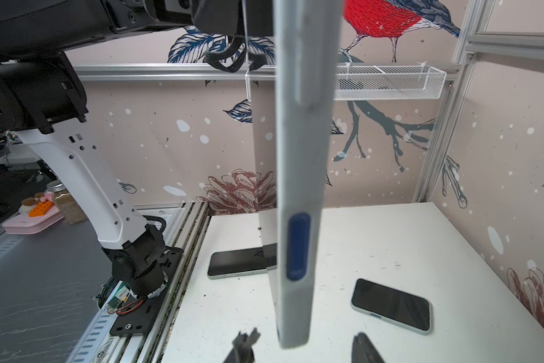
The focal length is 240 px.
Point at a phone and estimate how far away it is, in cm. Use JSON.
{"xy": [387, 304], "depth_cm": 47.8}
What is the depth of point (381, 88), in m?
0.567
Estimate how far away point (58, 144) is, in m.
0.315
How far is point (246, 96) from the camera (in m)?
0.625
